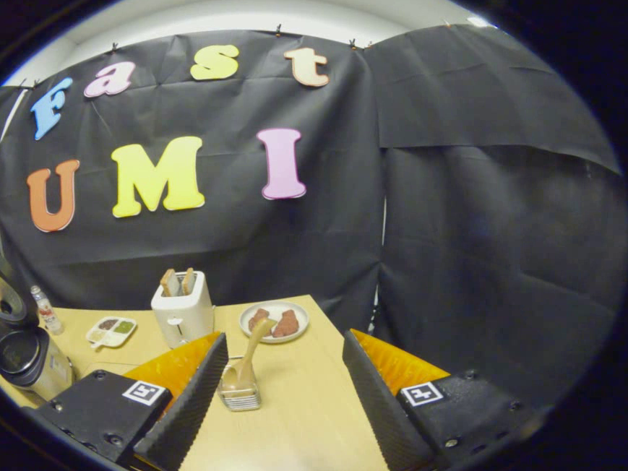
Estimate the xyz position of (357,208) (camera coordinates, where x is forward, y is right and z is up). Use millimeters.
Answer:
(988, 188, 131)

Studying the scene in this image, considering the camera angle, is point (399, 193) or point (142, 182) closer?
point (142, 182)

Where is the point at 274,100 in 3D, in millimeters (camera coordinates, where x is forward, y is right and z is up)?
(816, -137, 642)

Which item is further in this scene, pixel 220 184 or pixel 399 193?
pixel 399 193

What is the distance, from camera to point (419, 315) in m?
0.88

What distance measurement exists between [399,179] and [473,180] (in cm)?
34.5

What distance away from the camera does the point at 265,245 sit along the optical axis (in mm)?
886

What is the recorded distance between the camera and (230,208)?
0.81 meters

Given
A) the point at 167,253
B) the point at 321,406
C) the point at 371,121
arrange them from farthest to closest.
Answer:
the point at 371,121 > the point at 167,253 > the point at 321,406

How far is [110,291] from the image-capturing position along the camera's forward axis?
63.0cm

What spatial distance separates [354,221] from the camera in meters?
1.00

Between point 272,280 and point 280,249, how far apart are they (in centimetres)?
14.8

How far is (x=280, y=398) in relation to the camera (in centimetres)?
35.6

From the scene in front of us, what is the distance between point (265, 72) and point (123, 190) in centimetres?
81.9

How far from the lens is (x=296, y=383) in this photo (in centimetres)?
40.2

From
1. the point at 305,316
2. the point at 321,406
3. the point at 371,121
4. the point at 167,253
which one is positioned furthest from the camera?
the point at 371,121

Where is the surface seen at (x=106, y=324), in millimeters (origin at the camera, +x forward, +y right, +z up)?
(472, -656, -327)

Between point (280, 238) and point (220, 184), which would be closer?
point (220, 184)

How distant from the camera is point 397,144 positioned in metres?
0.90

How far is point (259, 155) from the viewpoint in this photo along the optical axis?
0.82 meters

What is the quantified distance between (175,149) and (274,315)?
0.76 meters

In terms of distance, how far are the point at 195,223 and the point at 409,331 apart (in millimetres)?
1031

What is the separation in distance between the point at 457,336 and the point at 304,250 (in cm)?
75.8
